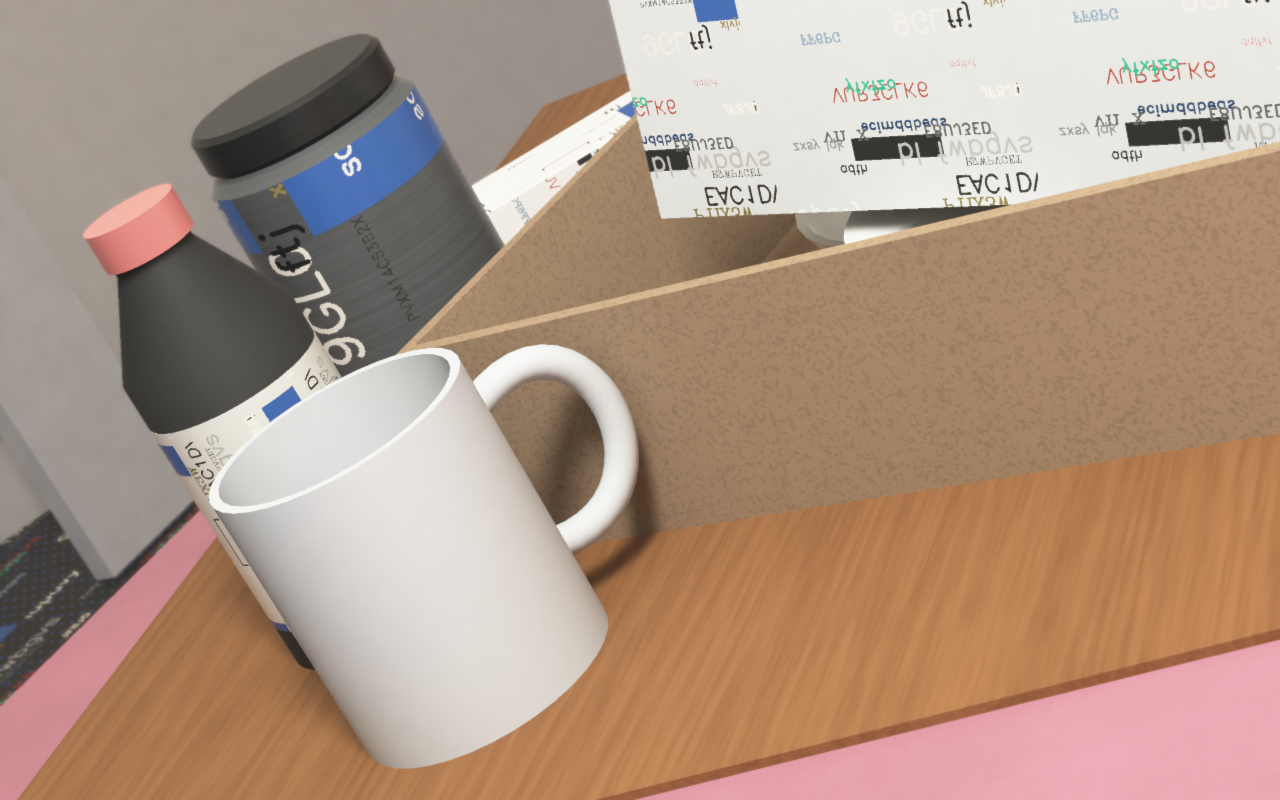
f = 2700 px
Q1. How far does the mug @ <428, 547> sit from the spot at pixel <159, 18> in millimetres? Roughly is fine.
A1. 3225 mm

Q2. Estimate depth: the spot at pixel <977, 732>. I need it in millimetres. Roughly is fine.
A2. 626 mm

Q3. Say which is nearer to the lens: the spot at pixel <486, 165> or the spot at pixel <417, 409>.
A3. the spot at pixel <417, 409>

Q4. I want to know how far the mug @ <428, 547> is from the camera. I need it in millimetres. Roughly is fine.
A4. 717 mm

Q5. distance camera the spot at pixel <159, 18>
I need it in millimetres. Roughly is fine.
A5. 3828 mm

